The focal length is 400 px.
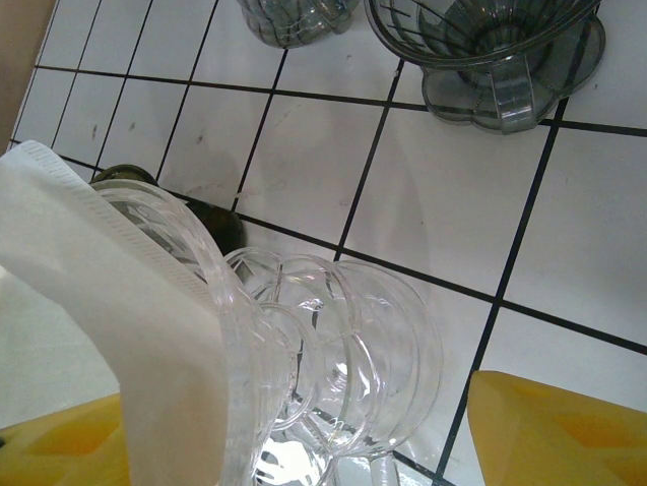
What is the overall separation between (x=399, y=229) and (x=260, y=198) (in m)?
0.11

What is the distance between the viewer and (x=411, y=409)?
22.3 centimetres

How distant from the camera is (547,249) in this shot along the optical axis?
0.20 m

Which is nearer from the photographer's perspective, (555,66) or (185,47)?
(555,66)

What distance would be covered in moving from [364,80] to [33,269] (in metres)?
0.24

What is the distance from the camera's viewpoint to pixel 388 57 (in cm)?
26.9

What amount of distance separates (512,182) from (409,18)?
101mm

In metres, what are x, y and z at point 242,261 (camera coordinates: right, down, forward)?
(-0.060, 0.014, 0.296)

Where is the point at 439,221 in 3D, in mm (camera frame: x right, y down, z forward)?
(68, -13, 234)

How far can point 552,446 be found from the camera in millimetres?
60

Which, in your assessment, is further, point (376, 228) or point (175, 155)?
point (175, 155)

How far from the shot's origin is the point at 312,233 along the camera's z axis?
10.79 inches

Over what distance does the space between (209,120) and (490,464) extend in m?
0.33

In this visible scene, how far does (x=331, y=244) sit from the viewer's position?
0.27 m

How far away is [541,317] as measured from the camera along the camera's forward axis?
201 mm

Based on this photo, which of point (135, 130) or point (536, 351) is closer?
point (536, 351)

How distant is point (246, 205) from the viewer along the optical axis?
1.006 ft

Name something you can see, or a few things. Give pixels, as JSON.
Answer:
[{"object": "white paper filter", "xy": [94, 274]}]
